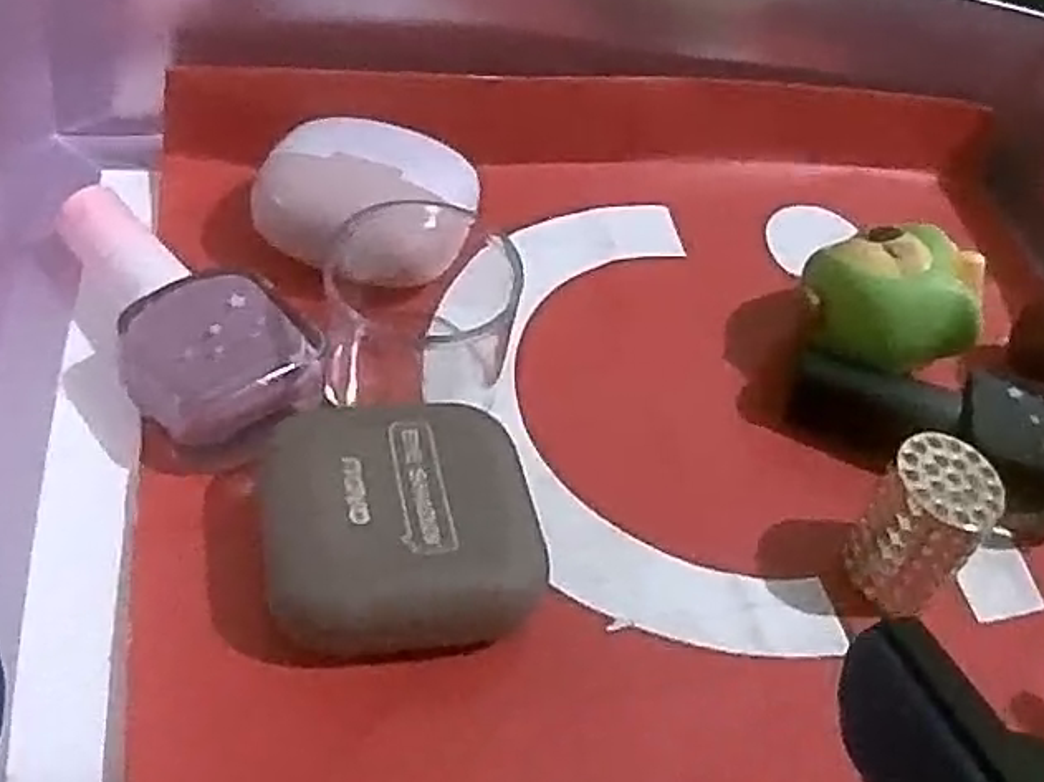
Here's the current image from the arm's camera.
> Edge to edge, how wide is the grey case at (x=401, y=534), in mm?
48 millimetres
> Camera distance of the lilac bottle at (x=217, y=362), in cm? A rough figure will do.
20 centimetres
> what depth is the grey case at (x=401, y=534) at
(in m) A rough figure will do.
0.17 metres
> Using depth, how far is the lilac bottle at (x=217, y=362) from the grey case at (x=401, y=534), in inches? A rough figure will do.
2 inches
